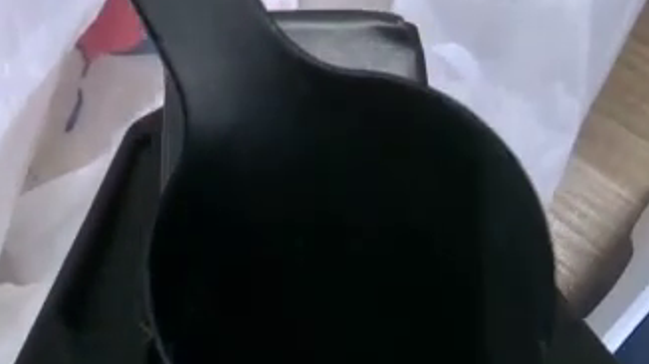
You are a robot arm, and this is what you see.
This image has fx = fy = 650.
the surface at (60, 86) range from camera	23.9 cm
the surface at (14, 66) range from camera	17.0 cm
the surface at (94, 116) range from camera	23.7 cm
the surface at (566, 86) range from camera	16.0 cm
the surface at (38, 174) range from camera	22.9 cm
